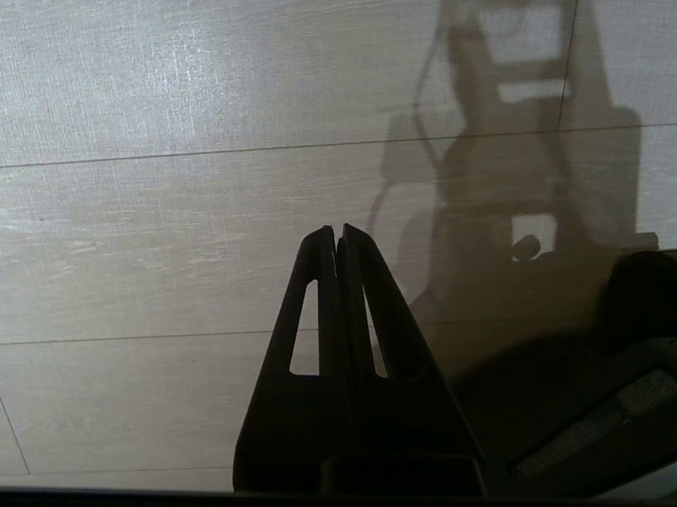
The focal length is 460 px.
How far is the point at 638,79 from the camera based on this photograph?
43.0 centimetres

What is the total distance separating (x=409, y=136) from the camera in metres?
0.432

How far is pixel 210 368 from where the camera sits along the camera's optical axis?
50.8 cm

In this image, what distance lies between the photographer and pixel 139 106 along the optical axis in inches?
15.85

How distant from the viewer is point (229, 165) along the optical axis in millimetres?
428

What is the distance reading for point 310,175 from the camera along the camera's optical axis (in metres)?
0.438

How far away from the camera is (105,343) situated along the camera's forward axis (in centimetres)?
48.9

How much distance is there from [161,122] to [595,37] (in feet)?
1.278

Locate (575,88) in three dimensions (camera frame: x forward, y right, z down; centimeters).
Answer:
(42.8, 21.1, -14.8)

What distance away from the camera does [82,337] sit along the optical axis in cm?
48.4

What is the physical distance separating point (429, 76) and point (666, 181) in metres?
0.256

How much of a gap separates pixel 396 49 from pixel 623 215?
28.0 cm

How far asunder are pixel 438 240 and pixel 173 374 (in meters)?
0.329

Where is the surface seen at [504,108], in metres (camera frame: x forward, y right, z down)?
(0.430, 0.150, -0.132)

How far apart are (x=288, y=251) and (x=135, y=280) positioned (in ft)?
0.547

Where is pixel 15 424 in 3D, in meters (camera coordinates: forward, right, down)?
(0.522, -0.399, 0.213)

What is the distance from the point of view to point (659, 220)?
1.580ft

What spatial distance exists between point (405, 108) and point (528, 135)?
11.8 cm
